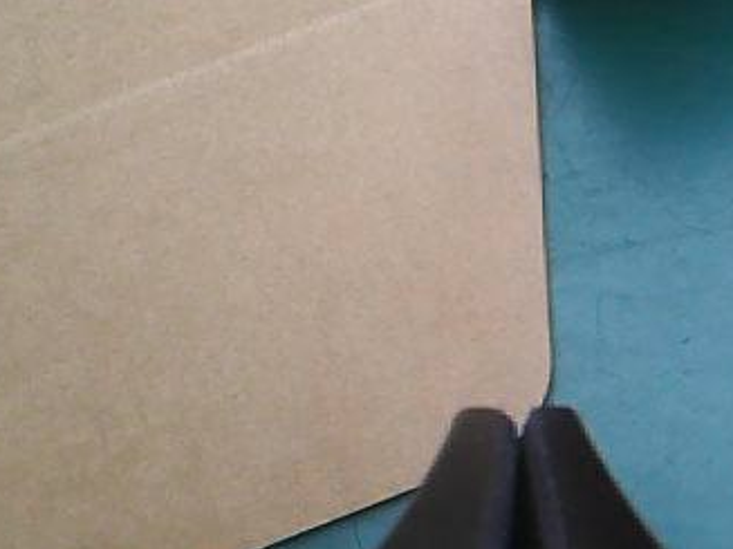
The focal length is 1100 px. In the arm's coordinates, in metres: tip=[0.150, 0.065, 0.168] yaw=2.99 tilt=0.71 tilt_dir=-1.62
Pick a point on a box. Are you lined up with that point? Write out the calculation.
Box: pixel (173, 160)
Going straight down, the gripper lands at: (546, 533)
Offset right in the image ≈ -0.078 m
Offset up in the image ≈ 0.074 m
Image right, in the arm's axes = (cos(yaw), sin(yaw)) = (cos(2.99), sin(2.99)) = (-0.989, 0.151)
Image up, in the arm's axes = (-sin(yaw), cos(yaw)) = (-0.151, -0.989)
Move = offset right × image right + offset up × image up = -0.078 × (-0.989, 0.151) + 0.074 × (-0.151, -0.989) = (0.066, -0.085) m
Target = tip + move = (0.150, 0.065) + (0.066, -0.085) = (0.216, -0.020) m
Length of the move = √(0.066² + (-0.085)²) = 0.108 m
Lined up (within 0.02 m)? 0.108 ≥ 0.02, so no
